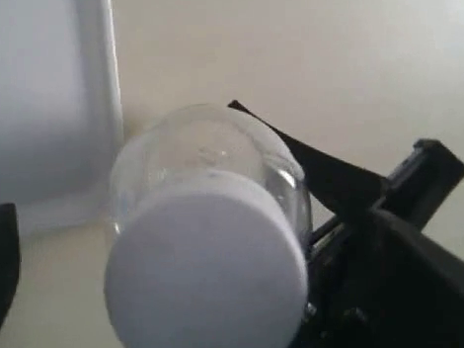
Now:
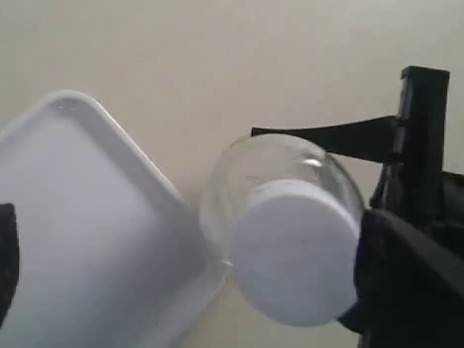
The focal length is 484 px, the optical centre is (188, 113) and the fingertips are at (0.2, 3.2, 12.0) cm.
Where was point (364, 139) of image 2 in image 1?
[344, 185]
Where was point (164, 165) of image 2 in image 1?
[124, 77]
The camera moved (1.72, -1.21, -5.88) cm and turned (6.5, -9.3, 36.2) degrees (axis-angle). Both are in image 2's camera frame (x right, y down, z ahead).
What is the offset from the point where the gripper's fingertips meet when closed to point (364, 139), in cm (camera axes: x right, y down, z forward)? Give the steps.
In image 1: (344, 185)
Lens distortion: small
With the camera's turn undone = (344, 185) rotated by (-6.5, 9.3, -36.2) degrees = (465, 104)
Shift in x = 465 - 364 = 101 px
Pixels from centre = 465 - 188 = 277 px
Depth = (focal length · move right - pixels from centre · move ahead) / shift = (484 · 1.72 - 277 · (-5.88)) / 101 = (832.48 - (-1628.76)) / 101 = 2461.24 / 101 = 24.4 cm
Right of the camera = (x - centre x) · depth / focal length = (364 - 188) · 24.4 / 484 = 8.9 cm
Down from the camera = (y - centre y) · depth / focal length = (139 - 113) · 24.4 / 484 = 1.3 cm
From the fingertips = (right, down, depth) - fingertips = (8.9, 1.3, 24.4) - (0.2, 3.2, 12.0) = (8.7, -1.9, 12.4) cm
Between the fingers? no
